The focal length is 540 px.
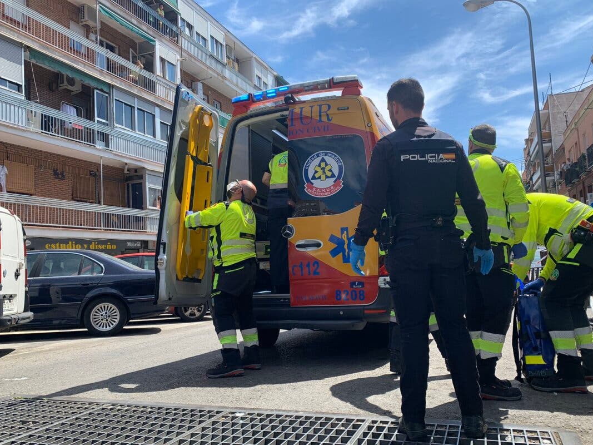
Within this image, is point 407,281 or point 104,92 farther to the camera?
point 104,92

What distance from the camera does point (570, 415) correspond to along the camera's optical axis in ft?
10.8

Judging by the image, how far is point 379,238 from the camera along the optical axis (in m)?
3.19

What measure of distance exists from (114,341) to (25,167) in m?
12.6

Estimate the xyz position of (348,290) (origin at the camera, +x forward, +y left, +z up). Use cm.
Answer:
(521, -50, -65)

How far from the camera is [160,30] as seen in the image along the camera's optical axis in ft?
85.9

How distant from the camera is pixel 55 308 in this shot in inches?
359

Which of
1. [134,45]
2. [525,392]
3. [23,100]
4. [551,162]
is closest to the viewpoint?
[525,392]

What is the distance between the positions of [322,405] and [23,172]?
1777 cm

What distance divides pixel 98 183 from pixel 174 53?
8453mm

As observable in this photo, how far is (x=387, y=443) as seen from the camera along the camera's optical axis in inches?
113

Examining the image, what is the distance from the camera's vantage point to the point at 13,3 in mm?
17285

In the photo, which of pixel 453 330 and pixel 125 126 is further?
pixel 125 126

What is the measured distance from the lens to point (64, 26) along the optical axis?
803 inches

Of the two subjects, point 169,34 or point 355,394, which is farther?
point 169,34

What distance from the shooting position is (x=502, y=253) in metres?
3.77

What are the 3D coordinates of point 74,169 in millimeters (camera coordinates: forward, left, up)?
(20751, 8611, 2056)

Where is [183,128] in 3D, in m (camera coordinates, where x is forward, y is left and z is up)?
(5.43, 1.14, 0.95)

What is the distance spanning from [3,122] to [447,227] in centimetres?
1702

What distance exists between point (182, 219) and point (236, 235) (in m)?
0.61

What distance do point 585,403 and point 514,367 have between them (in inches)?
53.9

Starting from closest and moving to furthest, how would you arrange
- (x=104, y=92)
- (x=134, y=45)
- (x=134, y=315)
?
1. (x=134, y=315)
2. (x=104, y=92)
3. (x=134, y=45)

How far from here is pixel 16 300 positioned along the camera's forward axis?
22.8ft
